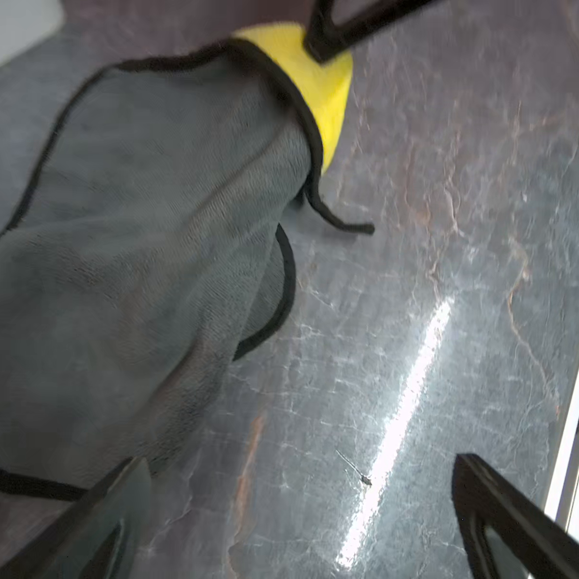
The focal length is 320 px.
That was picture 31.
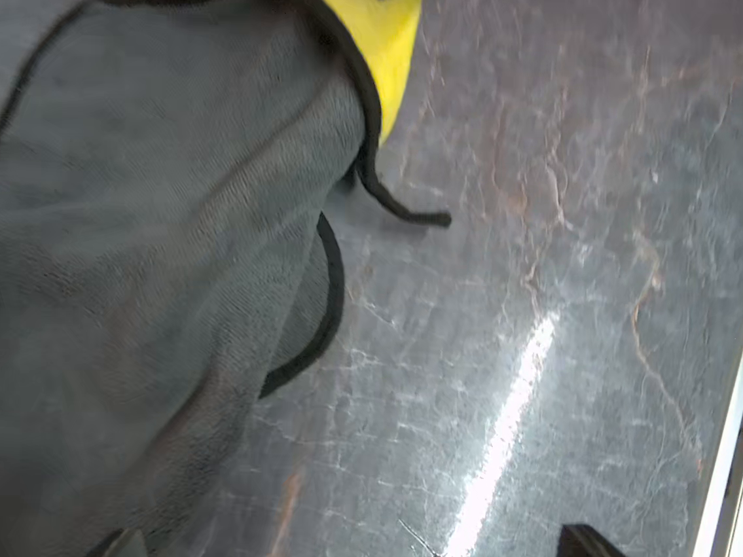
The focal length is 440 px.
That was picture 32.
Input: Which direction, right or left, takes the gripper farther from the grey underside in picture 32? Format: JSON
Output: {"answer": "right"}
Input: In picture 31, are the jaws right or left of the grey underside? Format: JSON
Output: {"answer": "right"}
